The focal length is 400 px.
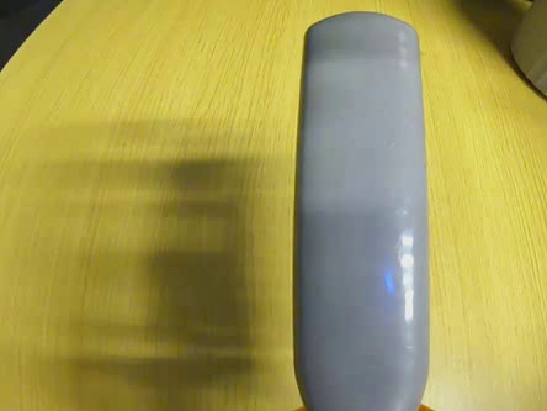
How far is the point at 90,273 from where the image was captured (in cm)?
24.1

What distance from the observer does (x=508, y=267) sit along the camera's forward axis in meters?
0.248

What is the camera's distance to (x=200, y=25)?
14.06 inches

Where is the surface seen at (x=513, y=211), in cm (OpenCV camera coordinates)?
(18.8, 0.4, 27.0)

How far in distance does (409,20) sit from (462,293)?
1.101 feet

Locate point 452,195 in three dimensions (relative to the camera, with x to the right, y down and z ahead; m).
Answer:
(0.134, -0.010, 0.275)

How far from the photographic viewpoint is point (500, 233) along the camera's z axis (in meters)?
0.261

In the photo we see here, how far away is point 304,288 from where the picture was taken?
0.100 meters

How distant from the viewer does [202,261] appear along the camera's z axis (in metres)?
0.246

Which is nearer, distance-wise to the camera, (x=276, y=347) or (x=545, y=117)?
(x=276, y=347)

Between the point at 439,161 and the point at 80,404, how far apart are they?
1.074 ft

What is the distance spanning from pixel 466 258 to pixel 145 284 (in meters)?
0.219

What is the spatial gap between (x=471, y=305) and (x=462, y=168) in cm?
12.5

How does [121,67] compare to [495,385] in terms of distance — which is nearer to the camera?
[495,385]

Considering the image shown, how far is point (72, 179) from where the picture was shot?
0.273 metres

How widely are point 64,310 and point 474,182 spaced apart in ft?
1.051

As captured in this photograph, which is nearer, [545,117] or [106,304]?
[106,304]

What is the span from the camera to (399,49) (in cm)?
10.9

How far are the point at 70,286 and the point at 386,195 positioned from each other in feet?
0.741

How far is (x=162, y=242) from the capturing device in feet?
0.826

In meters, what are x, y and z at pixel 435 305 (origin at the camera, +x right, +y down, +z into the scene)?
(0.105, 0.075, 0.235)
